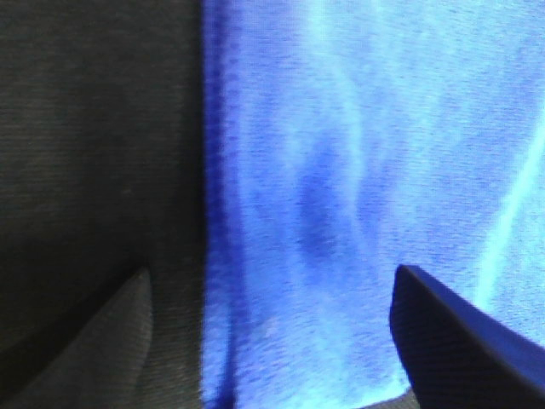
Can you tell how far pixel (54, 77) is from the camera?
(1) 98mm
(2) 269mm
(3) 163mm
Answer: (1) 98mm
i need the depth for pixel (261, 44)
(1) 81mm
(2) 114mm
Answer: (2) 114mm
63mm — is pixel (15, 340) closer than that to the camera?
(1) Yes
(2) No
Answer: (2) No
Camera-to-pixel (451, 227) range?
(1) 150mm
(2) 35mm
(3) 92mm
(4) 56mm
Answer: (1) 150mm
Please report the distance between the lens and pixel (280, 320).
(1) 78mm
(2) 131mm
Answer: (2) 131mm
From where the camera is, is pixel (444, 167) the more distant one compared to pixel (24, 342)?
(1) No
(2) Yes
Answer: (2) Yes
